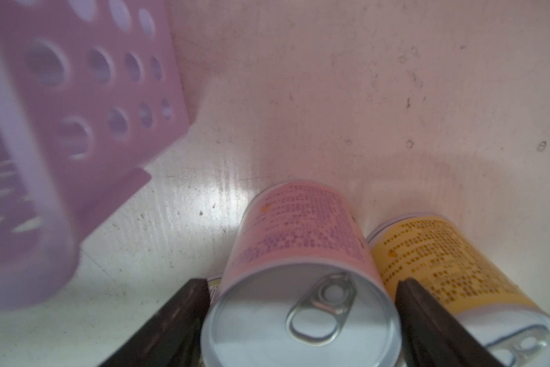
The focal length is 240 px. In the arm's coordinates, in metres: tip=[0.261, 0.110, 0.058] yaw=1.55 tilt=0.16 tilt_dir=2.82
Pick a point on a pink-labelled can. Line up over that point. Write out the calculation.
Pink-labelled can: pixel (302, 310)
Spot straight below the gripper: (309, 293)
Error right in the image ≈ -0.003 m
Error up in the image ≈ 0.003 m
Image right, in the arm's axes = (cos(yaw), sin(yaw)) = (cos(1.55), sin(1.55)) = (0.021, 1.000)
Image up, in the arm's axes = (-sin(yaw), cos(yaw)) = (-1.000, 0.021)
Move = error right × image right + error up × image up = -0.003 × (0.021, 1.000) + 0.003 × (-1.000, 0.021) = (-0.003, -0.003) m
Target = tip + move = (0.261, 0.110) + (-0.003, -0.003) = (0.258, 0.107) m
Distance to move = √((-0.003)² + (-0.003)²) = 0.004 m
Lined up already (within 0.02 m)? 0.004 < 0.02, so yes
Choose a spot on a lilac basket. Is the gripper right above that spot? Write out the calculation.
Lilac basket: pixel (97, 8)
Spot straight below the gripper: (309, 293)
Error right in the image ≈ -0.059 m
Error up in the image ≈ 0.094 m
Image right, in the arm's axes = (cos(yaw), sin(yaw)) = (cos(1.55), sin(1.55)) = (0.021, 1.000)
Image up, in the arm's axes = (-sin(yaw), cos(yaw)) = (-1.000, 0.021)
Move = error right × image right + error up × image up = -0.059 × (0.021, 1.000) + 0.094 × (-1.000, 0.021) = (-0.095, -0.057) m
Target = tip + move = (0.261, 0.110) + (-0.095, -0.057) = (0.166, 0.053) m
Distance to move = √((-0.095)² + (-0.057)²) = 0.111 m
Lined up (within 0.02 m)? 0.111 ≥ 0.02, so no
